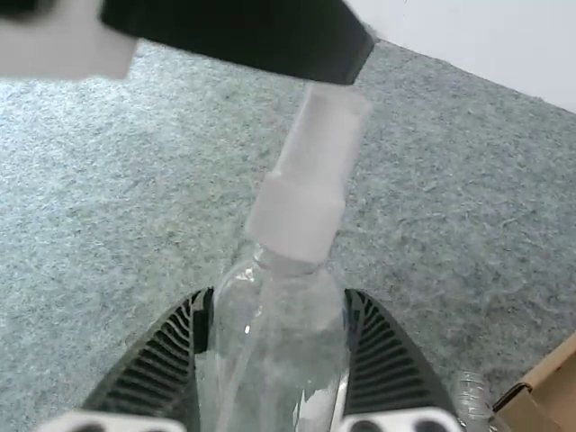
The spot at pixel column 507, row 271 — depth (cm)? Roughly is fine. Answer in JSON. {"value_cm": 26}
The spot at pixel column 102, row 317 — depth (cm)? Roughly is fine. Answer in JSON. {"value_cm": 24}
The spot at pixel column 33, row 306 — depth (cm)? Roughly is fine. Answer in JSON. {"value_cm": 25}
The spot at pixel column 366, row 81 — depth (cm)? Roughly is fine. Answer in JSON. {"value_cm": 43}
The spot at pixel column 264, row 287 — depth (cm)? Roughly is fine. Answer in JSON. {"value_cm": 11}
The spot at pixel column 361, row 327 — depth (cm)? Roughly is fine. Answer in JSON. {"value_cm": 11}
